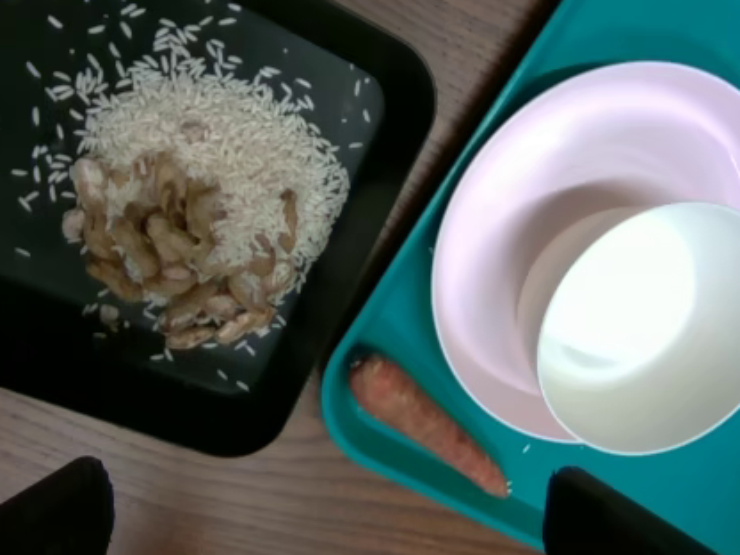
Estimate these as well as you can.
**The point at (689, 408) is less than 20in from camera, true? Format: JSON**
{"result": true}

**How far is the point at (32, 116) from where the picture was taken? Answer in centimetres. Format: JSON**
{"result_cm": 22.6}

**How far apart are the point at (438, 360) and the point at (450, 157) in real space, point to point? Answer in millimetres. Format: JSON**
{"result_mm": 101}

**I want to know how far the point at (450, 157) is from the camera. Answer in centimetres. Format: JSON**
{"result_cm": 27.1}

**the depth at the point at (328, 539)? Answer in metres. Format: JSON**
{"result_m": 0.318}

